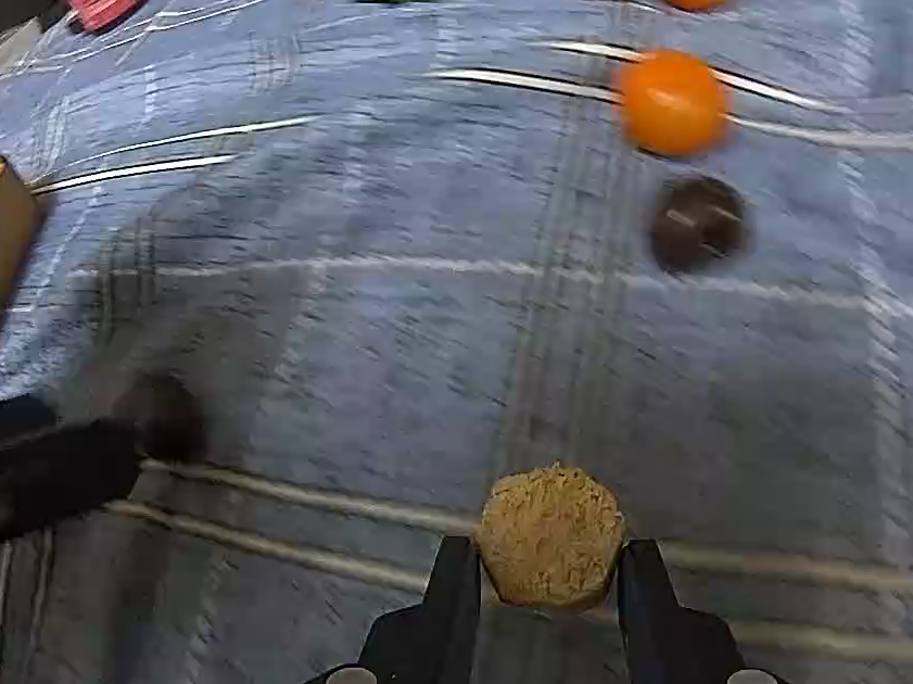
The true width of the pale tan rough-skinned round fruit located at (548, 533) is 2.6 cm.
The pale tan rough-skinned round fruit located at (548, 533) has a depth from the camera of 11.6 cm.
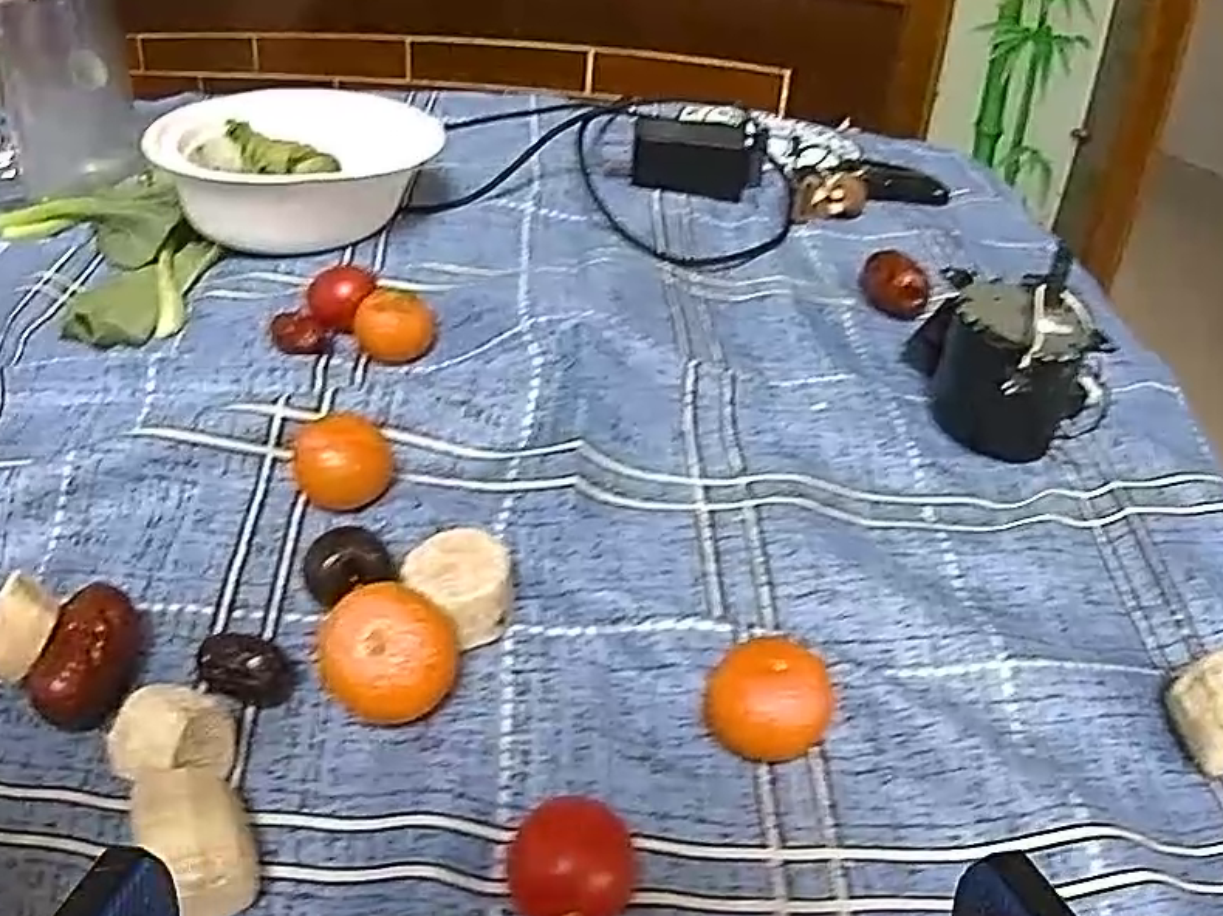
The true width of the orange located at (384, 639) is 3.8 cm.
The orange located at (384, 639) has a depth from the camera of 23.8 cm.
